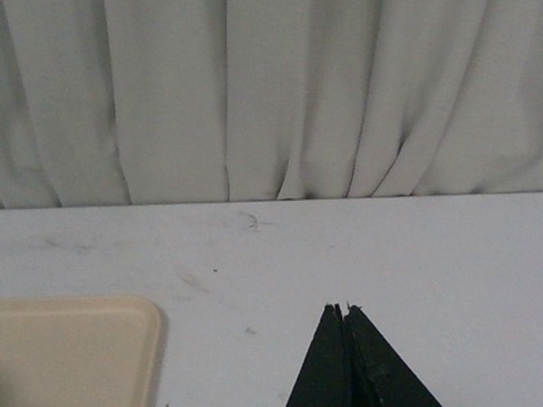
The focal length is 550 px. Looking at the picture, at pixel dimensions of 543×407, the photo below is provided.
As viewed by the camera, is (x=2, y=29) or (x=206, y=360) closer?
(x=206, y=360)

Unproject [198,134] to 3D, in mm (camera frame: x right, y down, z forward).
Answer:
(-66, -63, 494)

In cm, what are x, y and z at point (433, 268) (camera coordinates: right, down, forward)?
(14.1, 5.7, 47.4)

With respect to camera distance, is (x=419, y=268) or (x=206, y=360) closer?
(x=206, y=360)

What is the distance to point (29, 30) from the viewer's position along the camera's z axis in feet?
1.362

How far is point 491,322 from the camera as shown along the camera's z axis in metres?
0.422

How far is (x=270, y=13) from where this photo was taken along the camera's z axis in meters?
0.416

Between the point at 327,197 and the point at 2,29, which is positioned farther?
the point at 327,197

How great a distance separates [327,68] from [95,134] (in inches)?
8.38

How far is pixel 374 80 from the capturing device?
0.466 metres

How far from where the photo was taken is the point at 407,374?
79mm

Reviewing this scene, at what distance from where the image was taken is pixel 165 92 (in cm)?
46.1

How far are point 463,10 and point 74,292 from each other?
38.6 centimetres

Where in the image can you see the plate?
(43, 380)

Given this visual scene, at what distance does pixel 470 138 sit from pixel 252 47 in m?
0.228

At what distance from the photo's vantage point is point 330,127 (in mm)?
507

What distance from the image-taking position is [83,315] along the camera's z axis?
430mm

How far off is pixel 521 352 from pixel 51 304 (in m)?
0.358
